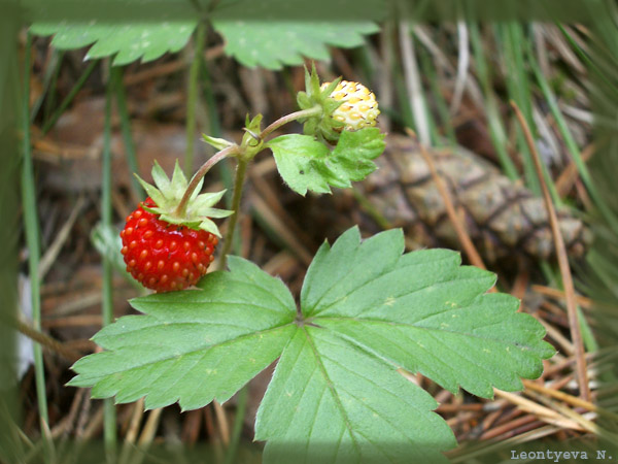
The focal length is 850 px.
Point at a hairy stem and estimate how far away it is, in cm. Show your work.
Position in the image: (193, 96)
Edges: (186, 174), (201, 22)
Size in pixels = √((201 − 186)² + (174 − 22)²) = 153 px
Real size ≈ 2.7 cm
Depth = focal length × real size ÷ size in pixels = 850 × 2.7 ÷ 153 = 15.0 cm
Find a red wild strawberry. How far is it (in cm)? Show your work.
Position in the image: (171, 234)
Edges: (157, 291), (177, 163)
Size in pixels = √((177 − 157)² + (291 − 163)²) = 130 px
Real size ≈ 1.8 cm
Depth = focal length × real size ÷ size in pixels = 850 × 1.8 ÷ 130 = 11.8 cm
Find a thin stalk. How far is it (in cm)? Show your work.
Position in the image: (31, 240)
Edges: (28, 33), (43, 435)
Size in pixels = √((43 − 28)² + (435 − 33)²) = 402 px
Real size ≈ 6.6 cm
Depth = focal length × real size ÷ size in pixels = 850 × 6.6 ÷ 402 = 14.0 cm
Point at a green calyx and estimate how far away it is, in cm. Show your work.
Position in the image: (174, 197)
Edges: (135, 174), (220, 235)
Size in pixels = √((220 − 135)² + (235 − 174)²) = 105 px
Real size ≈ 1.4 cm
Depth = focal length × real size ÷ size in pixels = 850 × 1.4 ÷ 105 = 11.3 cm
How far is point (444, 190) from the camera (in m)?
0.16
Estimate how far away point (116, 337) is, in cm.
11.3
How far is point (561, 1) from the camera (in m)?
0.16
